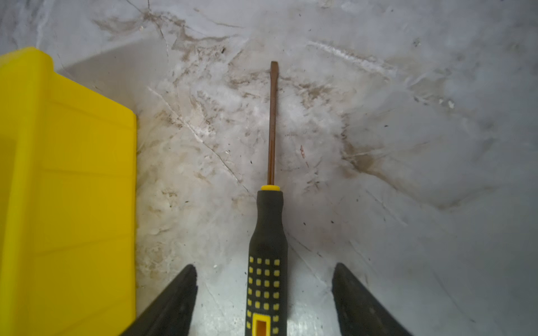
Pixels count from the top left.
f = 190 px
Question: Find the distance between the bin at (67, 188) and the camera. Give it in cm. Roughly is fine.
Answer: Around 12 cm

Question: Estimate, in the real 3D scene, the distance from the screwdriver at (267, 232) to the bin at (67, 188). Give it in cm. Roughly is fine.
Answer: Around 13 cm

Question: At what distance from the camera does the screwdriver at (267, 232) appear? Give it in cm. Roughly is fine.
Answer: Around 12 cm

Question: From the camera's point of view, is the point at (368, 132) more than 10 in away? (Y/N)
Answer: N

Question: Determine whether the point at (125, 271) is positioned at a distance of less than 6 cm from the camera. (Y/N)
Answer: N

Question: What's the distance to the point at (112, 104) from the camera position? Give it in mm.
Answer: Around 162 mm

